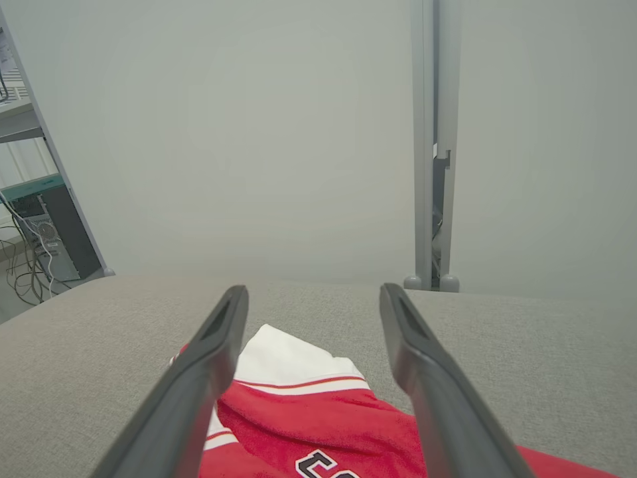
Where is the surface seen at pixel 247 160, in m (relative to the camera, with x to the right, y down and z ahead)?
(-0.160, -0.177, 0.738)

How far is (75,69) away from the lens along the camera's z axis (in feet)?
2.526

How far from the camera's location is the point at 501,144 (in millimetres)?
581

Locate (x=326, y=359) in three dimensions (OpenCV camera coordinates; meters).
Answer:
(0.007, 0.110, 0.301)

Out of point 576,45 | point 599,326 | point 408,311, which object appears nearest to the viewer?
point 408,311

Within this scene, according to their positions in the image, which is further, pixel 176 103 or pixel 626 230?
pixel 176 103

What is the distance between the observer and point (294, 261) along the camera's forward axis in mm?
801

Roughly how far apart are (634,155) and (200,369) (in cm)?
70.5

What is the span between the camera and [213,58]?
67.1cm

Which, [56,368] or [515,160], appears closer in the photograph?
[56,368]

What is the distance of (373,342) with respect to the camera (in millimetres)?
337

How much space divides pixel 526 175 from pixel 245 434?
601mm

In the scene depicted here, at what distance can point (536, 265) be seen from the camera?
0.638 meters

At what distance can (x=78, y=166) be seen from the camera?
894 millimetres

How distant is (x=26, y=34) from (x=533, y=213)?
123.3cm

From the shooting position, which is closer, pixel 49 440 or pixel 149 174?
pixel 49 440

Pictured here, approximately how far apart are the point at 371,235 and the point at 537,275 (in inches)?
12.88

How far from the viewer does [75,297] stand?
1.832ft

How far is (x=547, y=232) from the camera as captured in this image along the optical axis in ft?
1.992

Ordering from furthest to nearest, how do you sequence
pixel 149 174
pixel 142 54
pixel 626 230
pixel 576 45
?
pixel 149 174 > pixel 142 54 > pixel 626 230 > pixel 576 45

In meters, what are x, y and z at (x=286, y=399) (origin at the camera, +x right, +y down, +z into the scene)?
(-0.026, 0.131, 0.267)

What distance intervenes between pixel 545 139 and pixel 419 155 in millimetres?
203

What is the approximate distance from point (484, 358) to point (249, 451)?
215 mm
